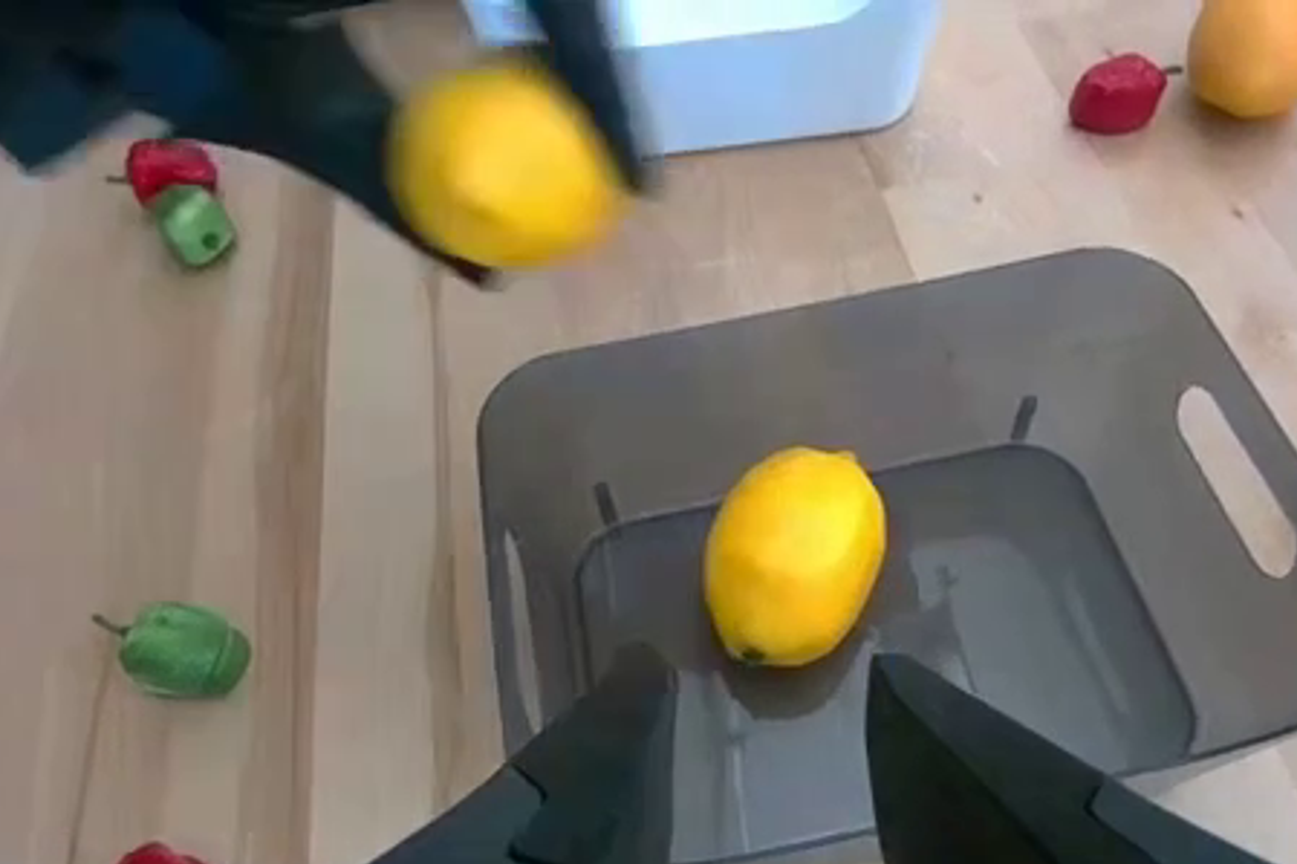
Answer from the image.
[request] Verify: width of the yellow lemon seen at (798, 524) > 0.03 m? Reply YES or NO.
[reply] YES
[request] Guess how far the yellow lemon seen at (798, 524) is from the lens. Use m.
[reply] Estimated at 0.258 m.
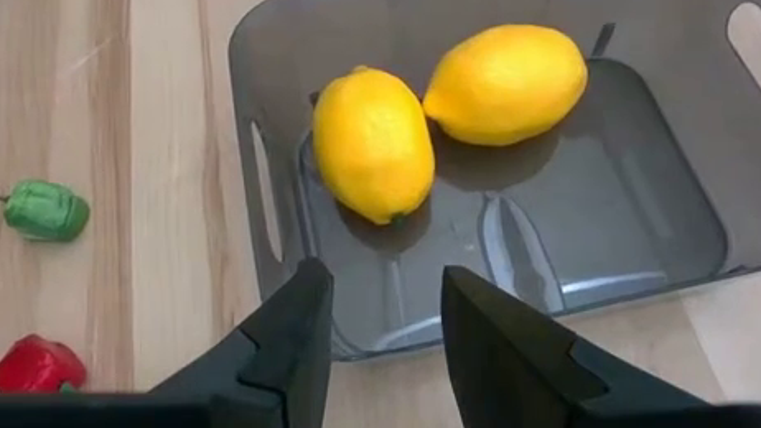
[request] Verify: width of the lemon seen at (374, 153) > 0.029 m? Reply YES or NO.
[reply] YES
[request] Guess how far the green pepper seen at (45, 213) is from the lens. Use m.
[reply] Estimated at 0.252 m.
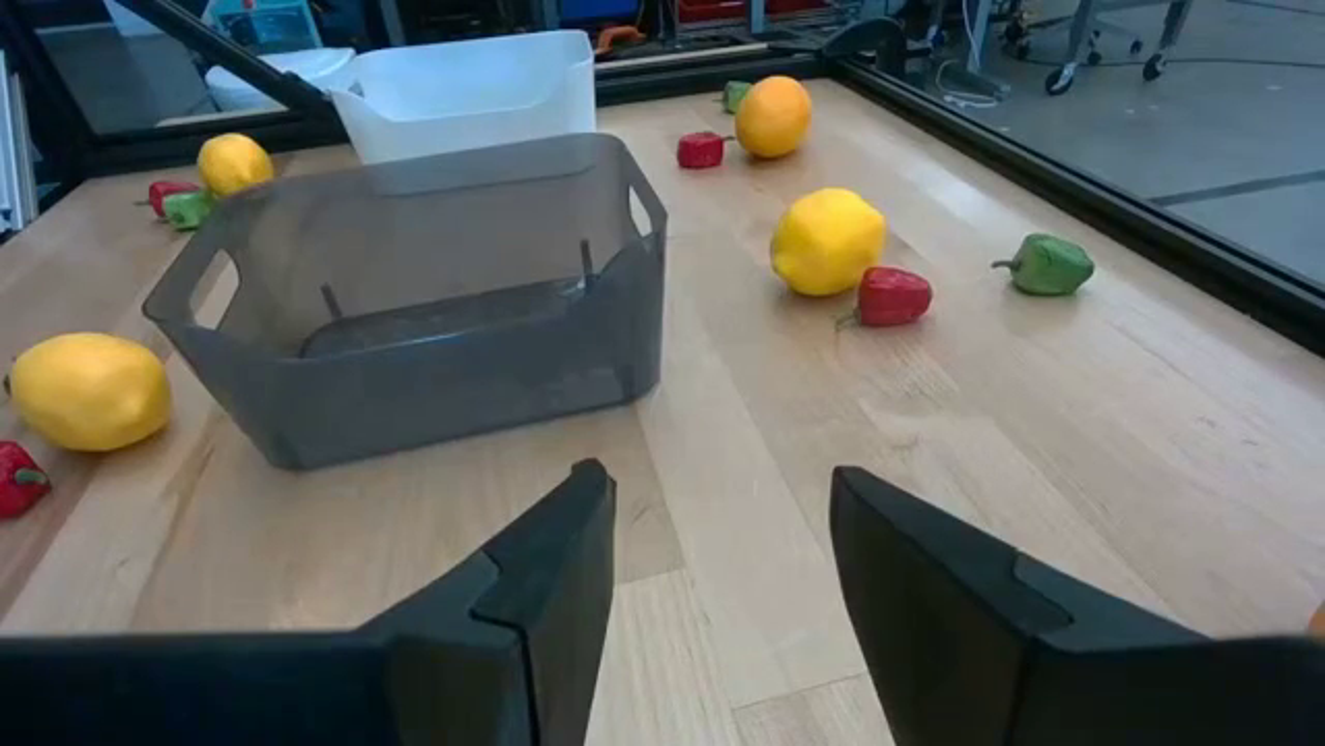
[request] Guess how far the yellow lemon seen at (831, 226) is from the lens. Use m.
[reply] Estimated at 0.334 m.
